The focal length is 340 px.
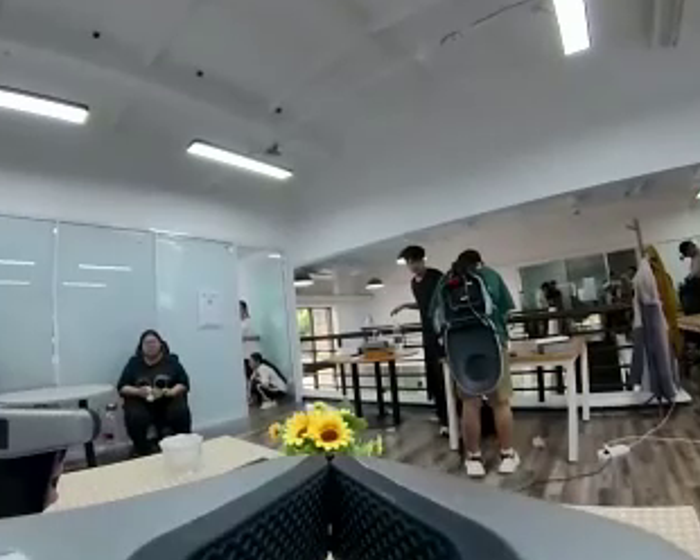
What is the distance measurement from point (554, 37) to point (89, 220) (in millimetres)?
4931

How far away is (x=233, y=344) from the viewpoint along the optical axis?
410.5 cm

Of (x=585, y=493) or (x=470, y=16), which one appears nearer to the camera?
(x=585, y=493)

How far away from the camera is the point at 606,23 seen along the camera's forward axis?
7.403ft

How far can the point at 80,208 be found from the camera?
9.409ft

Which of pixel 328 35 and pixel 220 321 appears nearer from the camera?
pixel 328 35

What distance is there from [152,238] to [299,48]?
2.520 metres

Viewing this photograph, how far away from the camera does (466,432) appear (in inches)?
86.51

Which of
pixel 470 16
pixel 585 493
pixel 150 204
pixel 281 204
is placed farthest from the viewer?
pixel 281 204

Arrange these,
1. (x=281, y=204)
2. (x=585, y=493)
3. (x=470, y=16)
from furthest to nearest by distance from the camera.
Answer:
(x=281, y=204) > (x=470, y=16) > (x=585, y=493)

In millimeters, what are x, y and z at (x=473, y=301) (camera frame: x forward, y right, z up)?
(2076, 771, -134)

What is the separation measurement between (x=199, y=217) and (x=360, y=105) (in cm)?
238.1

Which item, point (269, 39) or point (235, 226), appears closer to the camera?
point (269, 39)

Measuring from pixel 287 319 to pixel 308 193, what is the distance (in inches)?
74.90

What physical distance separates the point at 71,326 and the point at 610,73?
5764 mm

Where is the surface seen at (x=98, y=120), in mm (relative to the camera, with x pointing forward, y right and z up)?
(2978, -2723, 1749)

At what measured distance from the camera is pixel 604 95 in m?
2.668

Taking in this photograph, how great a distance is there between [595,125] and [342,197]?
311.7 centimetres

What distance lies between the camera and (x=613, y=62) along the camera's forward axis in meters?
2.563

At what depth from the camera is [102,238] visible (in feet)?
9.906

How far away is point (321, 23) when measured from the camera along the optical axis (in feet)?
8.444

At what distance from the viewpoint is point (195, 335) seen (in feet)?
12.173

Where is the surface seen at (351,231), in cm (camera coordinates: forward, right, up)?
(451.4, 1.7, 64.8)
